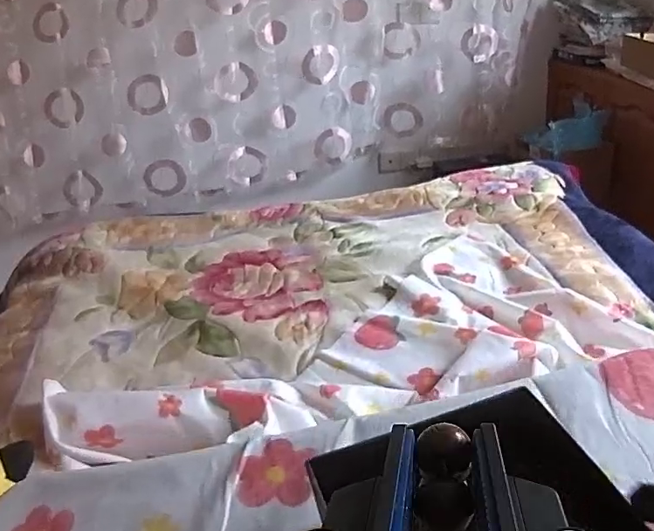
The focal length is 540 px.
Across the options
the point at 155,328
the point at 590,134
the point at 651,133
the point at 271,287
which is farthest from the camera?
the point at 590,134

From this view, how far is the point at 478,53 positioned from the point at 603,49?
1.622 feet

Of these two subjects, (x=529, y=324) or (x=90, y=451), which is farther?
(x=529, y=324)

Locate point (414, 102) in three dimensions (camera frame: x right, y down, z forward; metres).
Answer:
(0.319, -0.635, 2.007)

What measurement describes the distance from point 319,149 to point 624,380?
1.802 metres

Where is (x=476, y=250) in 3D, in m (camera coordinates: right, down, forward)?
(0.306, -0.033, 1.077)

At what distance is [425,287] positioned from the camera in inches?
37.88

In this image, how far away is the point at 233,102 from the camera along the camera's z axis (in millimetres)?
1897

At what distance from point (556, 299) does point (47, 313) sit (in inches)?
37.80

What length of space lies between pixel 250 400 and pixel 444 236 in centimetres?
63.7

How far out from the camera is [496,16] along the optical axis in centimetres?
186.8

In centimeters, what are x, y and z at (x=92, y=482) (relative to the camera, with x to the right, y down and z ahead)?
(-16.7, 14.1, 32.3)

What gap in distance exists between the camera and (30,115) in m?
1.731

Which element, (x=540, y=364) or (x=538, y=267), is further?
(x=538, y=267)

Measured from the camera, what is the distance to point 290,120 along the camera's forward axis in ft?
6.467

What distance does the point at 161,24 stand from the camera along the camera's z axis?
5.601 feet

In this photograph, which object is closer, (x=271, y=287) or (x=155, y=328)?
(x=155, y=328)

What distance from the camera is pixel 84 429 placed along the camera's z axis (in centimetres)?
64.2

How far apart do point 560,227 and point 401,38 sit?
1126mm

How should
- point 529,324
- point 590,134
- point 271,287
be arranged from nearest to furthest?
point 529,324, point 271,287, point 590,134

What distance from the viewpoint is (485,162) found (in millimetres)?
2077

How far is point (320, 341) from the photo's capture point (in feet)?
2.853

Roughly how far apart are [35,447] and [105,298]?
0.441 meters
